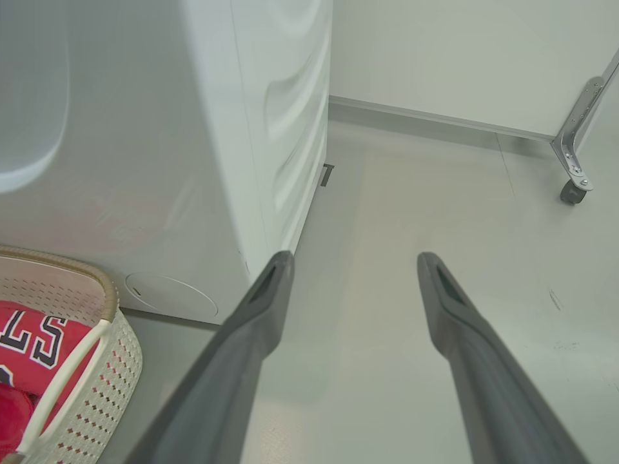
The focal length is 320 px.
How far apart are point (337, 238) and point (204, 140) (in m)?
0.394

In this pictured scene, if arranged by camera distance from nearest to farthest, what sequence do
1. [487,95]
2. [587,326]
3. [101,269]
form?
1. [101,269]
2. [587,326]
3. [487,95]

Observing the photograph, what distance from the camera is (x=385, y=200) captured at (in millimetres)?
654

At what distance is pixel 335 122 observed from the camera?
86.5 centimetres

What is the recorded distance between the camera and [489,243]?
1.893 feet

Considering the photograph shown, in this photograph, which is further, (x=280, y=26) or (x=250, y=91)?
(x=280, y=26)

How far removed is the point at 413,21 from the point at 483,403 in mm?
764

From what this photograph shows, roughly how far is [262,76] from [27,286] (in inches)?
14.93

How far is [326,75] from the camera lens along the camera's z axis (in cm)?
51.7

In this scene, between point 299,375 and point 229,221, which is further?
point 299,375

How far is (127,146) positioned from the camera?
228 millimetres

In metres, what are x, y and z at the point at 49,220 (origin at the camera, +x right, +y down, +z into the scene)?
(-0.242, -0.011, 0.315)

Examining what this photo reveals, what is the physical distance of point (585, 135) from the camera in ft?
2.292

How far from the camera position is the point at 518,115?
2.336 ft

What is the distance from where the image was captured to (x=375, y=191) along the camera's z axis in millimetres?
674

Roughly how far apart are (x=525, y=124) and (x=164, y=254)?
0.834m

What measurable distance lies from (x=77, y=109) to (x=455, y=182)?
69.4 cm

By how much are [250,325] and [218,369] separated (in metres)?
0.013

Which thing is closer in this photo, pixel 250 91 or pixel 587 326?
pixel 250 91

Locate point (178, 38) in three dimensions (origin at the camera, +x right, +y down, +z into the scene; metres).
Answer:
(-0.066, -0.099, 0.167)

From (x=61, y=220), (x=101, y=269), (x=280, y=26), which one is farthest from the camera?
(x=101, y=269)

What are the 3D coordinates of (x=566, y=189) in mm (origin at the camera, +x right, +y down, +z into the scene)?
(583, -97, 654)

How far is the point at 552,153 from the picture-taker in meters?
0.803
